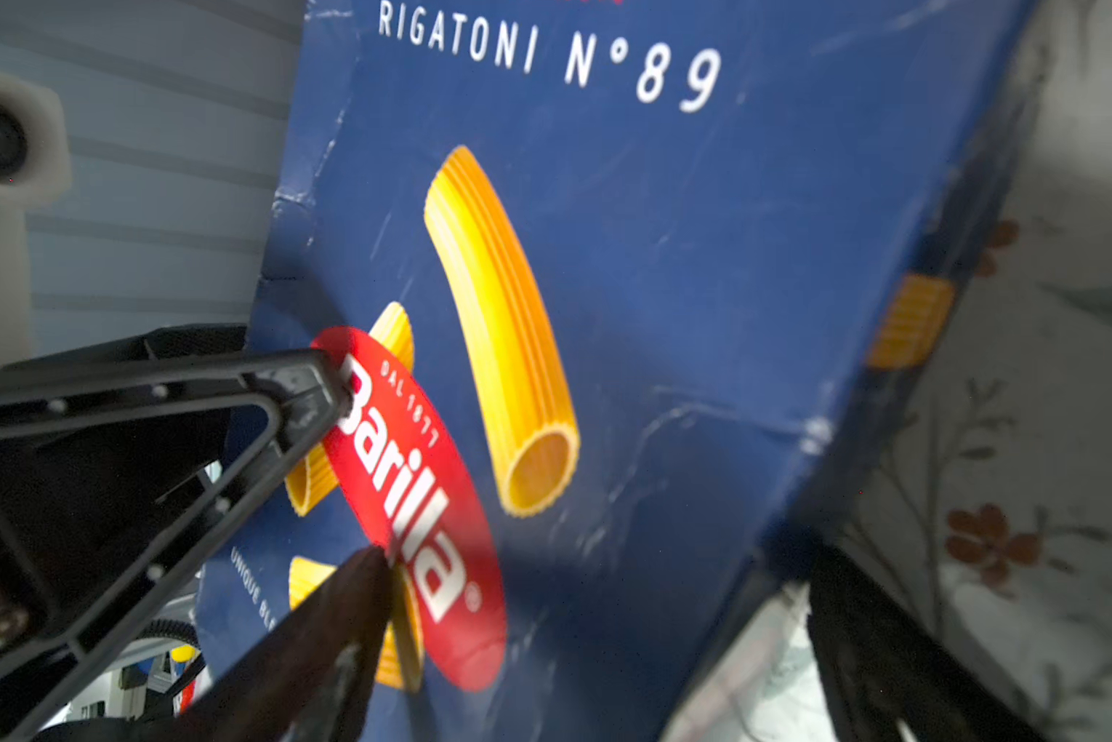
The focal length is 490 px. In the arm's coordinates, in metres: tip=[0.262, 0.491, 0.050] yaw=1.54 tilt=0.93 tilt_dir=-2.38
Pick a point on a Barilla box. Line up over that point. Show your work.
Barilla box: at (647, 169)
Going straight down, the gripper lands at: (606, 579)
Offset right in the picture ≈ 0.028 m
Offset up in the picture ≈ 0.064 m
Picture right, in the arm's axes = (cos(yaw), sin(yaw)) = (cos(1.54), sin(1.54)) = (0.031, 1.000)
Picture up, in the arm's axes = (-sin(yaw), cos(yaw)) = (-1.000, 0.031)
Move = offset right × picture right + offset up × picture up = 0.028 × (0.031, 1.000) + 0.064 × (-1.000, 0.031) = (-0.063, 0.030) m
Target = tip + move = (0.262, 0.491) + (-0.063, 0.030) = (0.199, 0.521) m
Distance to move = √((-0.063)² + 0.030²) = 0.070 m
Already lined up (within 0.02 m)? 0.070 ≥ 0.02, so no
